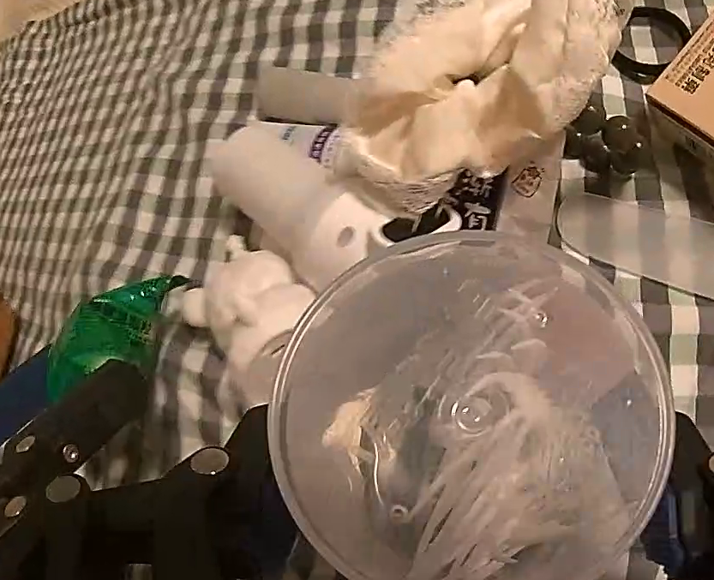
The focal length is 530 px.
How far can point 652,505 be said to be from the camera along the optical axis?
0.069 metres

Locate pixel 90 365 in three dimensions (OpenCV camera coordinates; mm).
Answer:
(-92, 28, 164)

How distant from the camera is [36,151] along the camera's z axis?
33.8cm

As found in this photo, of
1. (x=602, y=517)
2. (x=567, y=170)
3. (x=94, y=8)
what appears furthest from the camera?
(x=94, y=8)

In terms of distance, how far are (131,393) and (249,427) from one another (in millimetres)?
72

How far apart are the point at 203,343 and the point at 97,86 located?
0.765 feet

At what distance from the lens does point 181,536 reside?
2.69 inches

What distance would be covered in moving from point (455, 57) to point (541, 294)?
0.279 ft

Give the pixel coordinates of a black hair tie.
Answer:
[651,43]

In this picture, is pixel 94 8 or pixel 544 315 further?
pixel 94 8

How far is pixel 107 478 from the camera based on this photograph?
0.681 ft

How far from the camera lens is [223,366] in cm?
20.1

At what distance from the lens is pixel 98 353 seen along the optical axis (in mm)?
167

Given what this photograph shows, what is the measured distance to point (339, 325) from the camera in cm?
9.2

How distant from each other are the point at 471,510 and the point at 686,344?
0.334 feet

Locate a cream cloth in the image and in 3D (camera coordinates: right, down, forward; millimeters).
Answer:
[496, 94], at (37, -54, 135)

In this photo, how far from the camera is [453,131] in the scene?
137 mm

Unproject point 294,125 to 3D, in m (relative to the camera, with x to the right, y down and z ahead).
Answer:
(-0.028, -0.069, 0.219)

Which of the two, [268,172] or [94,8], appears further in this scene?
[94,8]
